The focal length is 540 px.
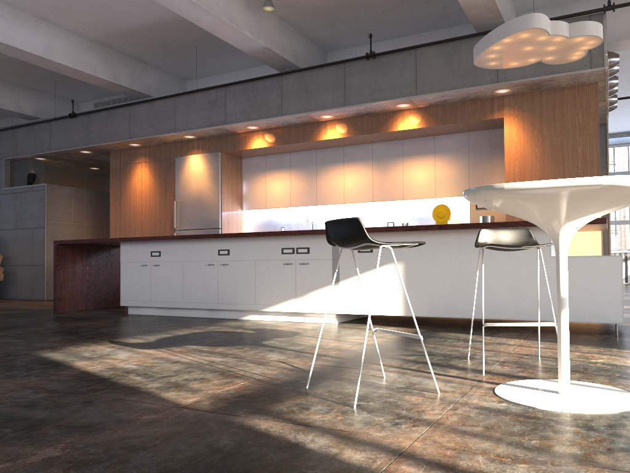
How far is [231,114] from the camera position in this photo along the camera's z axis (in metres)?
8.19

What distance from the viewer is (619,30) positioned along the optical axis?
682 centimetres

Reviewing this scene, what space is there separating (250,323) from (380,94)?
346 centimetres

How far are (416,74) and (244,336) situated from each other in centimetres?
412

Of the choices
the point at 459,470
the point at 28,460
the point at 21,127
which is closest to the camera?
the point at 459,470

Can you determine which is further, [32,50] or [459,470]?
[32,50]

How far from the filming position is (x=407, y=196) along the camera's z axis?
8008 mm

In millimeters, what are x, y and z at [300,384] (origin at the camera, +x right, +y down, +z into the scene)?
(-192, 697, 2793)

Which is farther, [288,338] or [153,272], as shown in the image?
[153,272]

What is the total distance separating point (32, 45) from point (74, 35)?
2.41 feet

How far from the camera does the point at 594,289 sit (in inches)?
176

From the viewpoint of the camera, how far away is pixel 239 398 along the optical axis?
99.3 inches

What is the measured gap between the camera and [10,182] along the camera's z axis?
10697 mm

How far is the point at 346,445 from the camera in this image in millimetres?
1852

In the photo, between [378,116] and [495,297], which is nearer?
[495,297]

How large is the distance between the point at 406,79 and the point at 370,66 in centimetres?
56

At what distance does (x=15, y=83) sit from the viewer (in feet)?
32.7

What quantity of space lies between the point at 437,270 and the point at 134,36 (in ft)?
19.4

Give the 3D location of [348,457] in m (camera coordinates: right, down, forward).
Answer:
(0.03, 0.67, 1.74)

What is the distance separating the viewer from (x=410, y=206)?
8.24 m

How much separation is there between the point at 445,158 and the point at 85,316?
520 centimetres

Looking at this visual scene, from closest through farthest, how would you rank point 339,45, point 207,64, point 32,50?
point 32,50 < point 339,45 < point 207,64

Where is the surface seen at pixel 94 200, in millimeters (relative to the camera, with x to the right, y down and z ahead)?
(-4924, -968, 11004)
